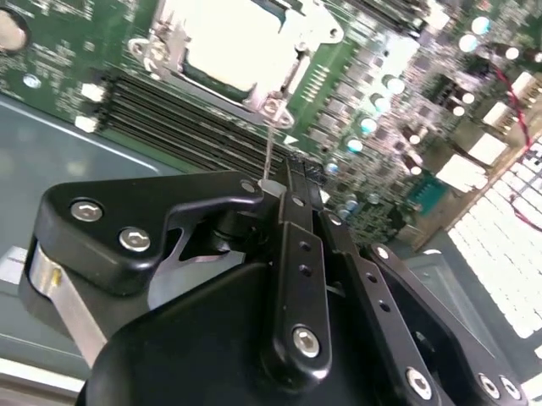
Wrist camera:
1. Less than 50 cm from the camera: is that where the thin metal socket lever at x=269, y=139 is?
Yes.
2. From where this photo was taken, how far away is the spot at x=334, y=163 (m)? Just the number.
0.221
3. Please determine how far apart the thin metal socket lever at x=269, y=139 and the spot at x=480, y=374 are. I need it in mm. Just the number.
166
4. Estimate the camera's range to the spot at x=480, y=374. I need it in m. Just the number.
0.078
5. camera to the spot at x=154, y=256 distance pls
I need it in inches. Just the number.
2.8
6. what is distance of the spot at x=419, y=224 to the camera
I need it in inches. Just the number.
9.0
